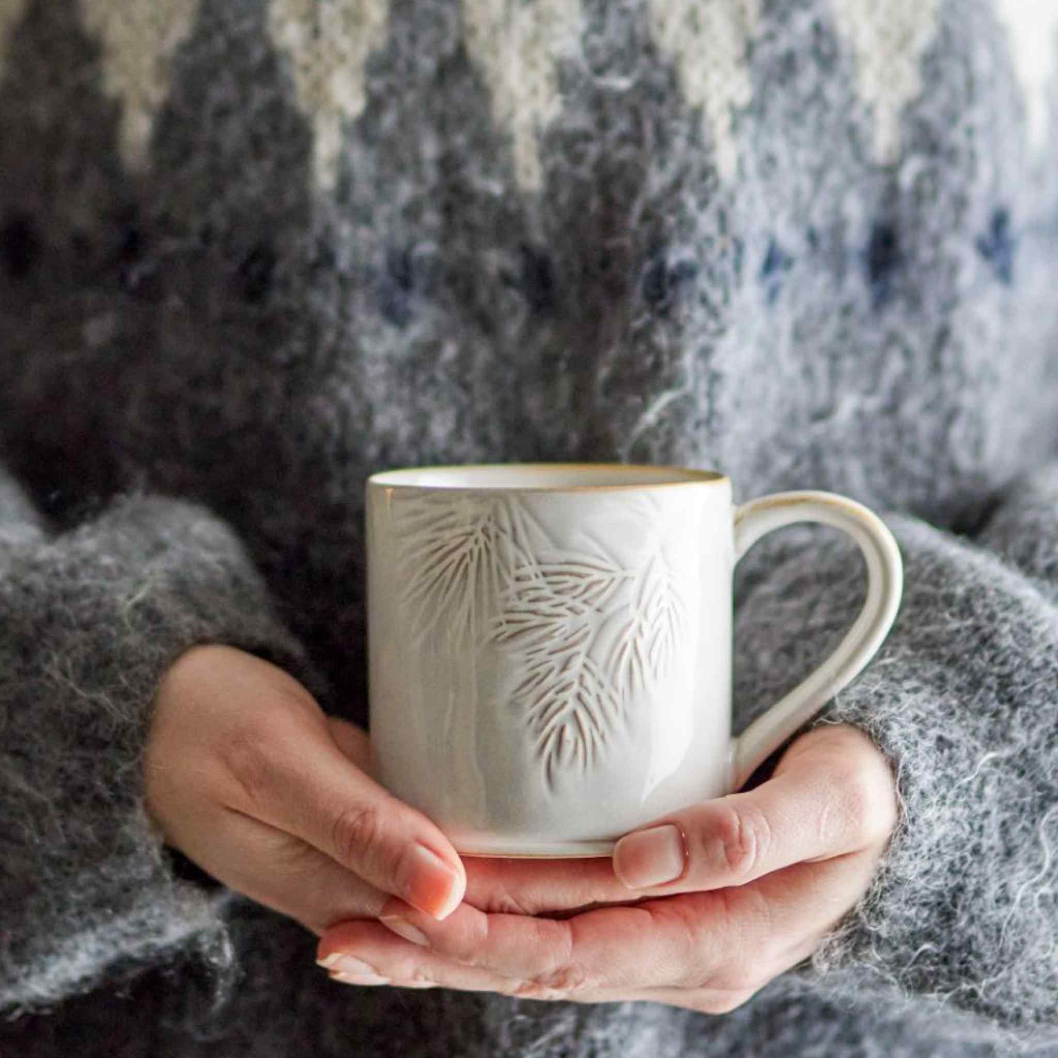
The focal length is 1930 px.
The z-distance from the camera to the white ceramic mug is 435 mm.
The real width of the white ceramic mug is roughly 91 mm.
